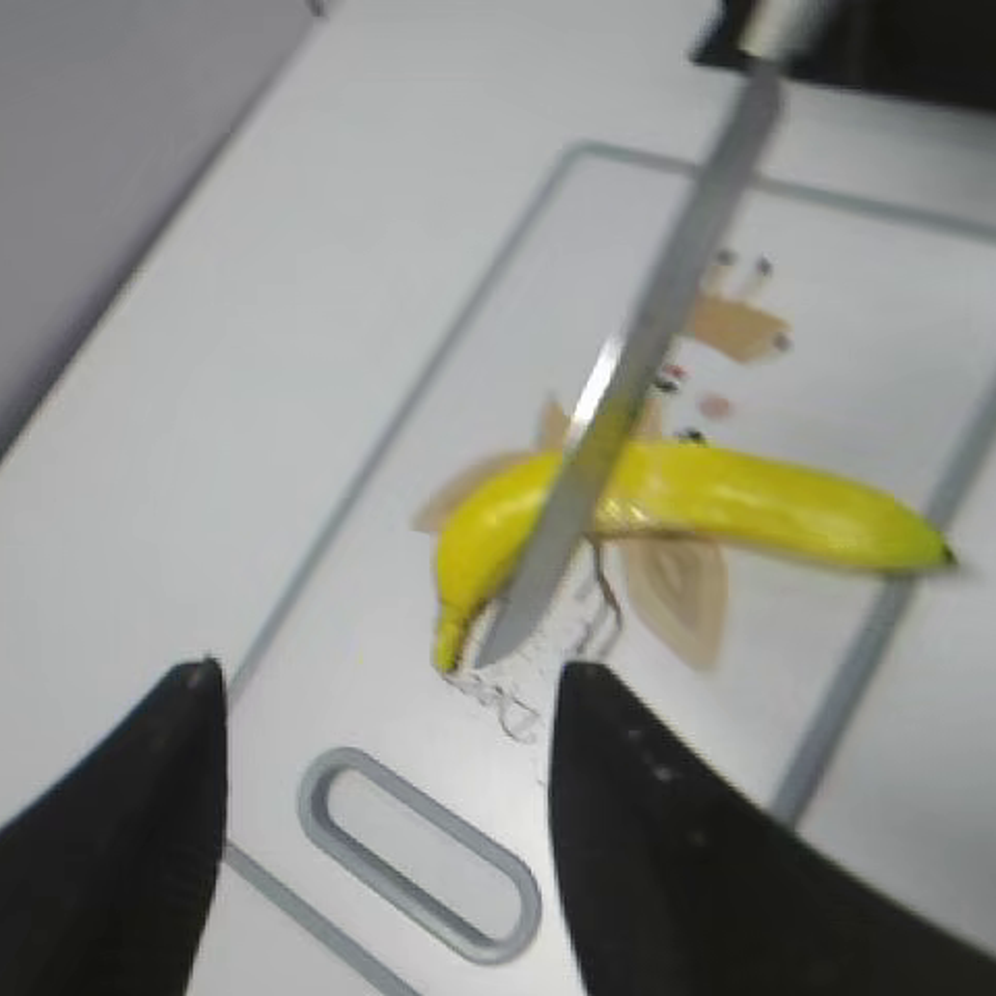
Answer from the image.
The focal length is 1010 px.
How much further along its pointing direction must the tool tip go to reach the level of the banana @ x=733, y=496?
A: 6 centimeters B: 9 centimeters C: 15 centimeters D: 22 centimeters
D
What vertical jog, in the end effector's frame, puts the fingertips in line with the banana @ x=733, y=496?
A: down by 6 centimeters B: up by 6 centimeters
A
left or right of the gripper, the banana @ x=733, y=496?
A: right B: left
A
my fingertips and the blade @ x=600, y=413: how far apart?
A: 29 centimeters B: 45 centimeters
A
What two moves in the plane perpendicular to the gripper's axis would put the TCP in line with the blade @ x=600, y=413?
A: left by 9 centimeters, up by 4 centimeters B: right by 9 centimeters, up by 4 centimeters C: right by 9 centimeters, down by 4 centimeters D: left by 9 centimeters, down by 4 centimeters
C
